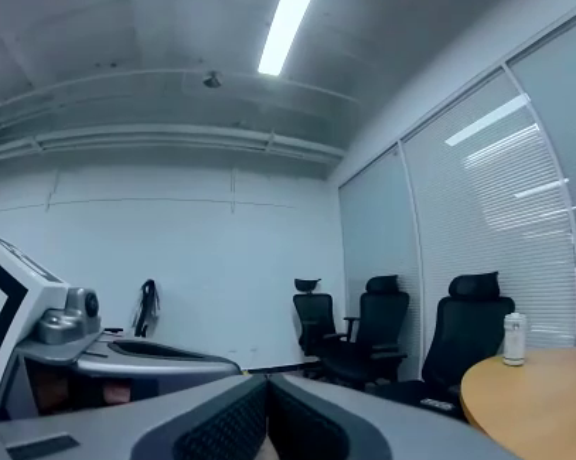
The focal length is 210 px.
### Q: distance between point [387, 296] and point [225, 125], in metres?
I get 2.728 m.

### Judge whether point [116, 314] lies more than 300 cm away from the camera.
No

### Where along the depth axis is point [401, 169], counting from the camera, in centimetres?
It's roughly 184.5 cm from the lens.

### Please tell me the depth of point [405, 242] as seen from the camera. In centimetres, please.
Roughly 174.4 cm from the viewpoint.

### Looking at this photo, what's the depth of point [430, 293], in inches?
Maybe 56.3 in.

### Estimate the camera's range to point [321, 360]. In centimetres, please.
Roughly 159.0 cm from the viewpoint.

